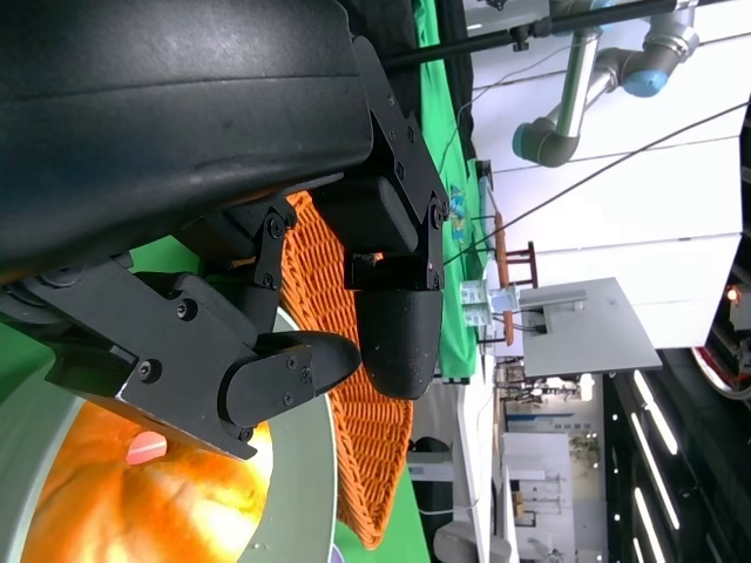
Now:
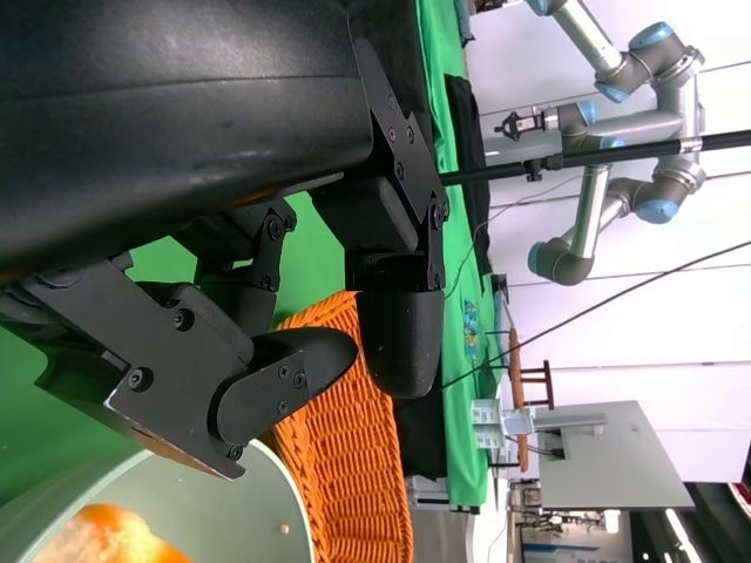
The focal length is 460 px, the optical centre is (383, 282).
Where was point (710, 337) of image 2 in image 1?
[689, 213]
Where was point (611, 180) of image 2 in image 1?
[600, 50]
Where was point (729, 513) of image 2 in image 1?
[691, 374]
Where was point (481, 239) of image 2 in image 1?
[465, 122]
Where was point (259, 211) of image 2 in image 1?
on the gripper
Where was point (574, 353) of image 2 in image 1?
[557, 233]
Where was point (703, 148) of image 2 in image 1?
[700, 3]
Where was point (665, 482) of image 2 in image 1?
[638, 349]
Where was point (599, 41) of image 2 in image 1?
out of view
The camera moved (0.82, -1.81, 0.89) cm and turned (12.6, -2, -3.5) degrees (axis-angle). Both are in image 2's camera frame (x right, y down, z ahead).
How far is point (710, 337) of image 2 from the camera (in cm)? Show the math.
In image 1: (689, 213)
Lens distortion: small
With the camera's turn undone = (689, 213) rotated by (-12.6, 2, 3.5) degrees = (712, 334)
Parallax in y = 334 - 337 = -3 px, too small to triangulate
Depth by eye ≈ 178.6 cm
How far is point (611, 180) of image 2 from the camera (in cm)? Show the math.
In image 1: (600, 50)
Lens distortion: small
With the camera's turn undone = (600, 50) rotated by (-12.6, 2, 3.5) degrees = (612, 176)
Parallax in y = 176 - 180 = -4 px, too small to triangulate
Depth by eye ≈ 160.2 cm
